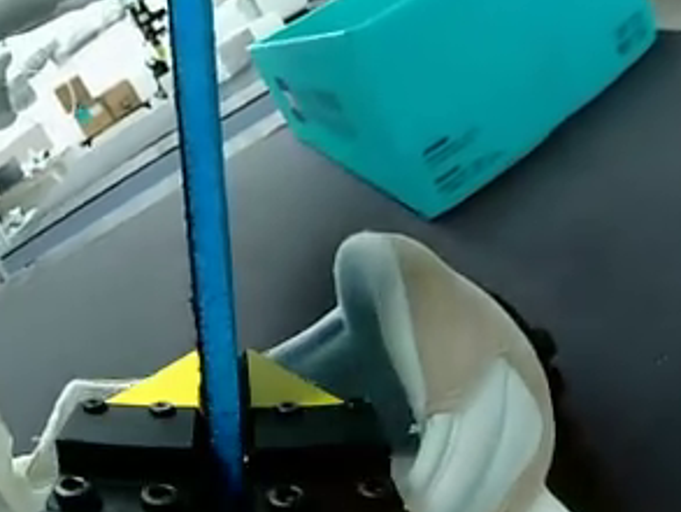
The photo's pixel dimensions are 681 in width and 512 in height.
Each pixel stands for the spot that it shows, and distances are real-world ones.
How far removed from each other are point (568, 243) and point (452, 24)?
151mm

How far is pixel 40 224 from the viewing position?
1.14 m

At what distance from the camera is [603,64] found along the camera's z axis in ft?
1.12

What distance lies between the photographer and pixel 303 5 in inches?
166.45

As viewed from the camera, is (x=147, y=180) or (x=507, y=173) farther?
(x=147, y=180)

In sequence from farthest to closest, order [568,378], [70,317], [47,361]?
[70,317]
[47,361]
[568,378]

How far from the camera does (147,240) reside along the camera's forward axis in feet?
1.94

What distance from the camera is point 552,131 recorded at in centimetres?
34.4

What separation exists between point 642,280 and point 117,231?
2.274 ft

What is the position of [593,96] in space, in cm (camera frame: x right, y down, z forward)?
(21.5, -11.7, 34.9)

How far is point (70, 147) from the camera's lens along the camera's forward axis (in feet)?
12.77

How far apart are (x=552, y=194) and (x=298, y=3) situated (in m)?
4.64

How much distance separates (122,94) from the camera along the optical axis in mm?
3900

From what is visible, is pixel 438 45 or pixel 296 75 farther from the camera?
pixel 296 75

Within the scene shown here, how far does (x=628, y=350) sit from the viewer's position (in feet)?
0.59

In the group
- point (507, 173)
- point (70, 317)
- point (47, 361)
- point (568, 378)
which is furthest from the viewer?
point (70, 317)

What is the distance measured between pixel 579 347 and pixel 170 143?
3.856 feet

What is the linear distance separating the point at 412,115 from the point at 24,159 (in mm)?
4609

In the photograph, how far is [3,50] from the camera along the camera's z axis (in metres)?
1.05

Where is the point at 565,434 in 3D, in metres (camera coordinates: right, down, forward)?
(0.091, 0.071, 0.169)

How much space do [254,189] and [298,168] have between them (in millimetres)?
59

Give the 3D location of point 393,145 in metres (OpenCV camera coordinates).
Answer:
(0.036, -0.071, 0.315)

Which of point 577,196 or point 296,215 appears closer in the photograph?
point 577,196
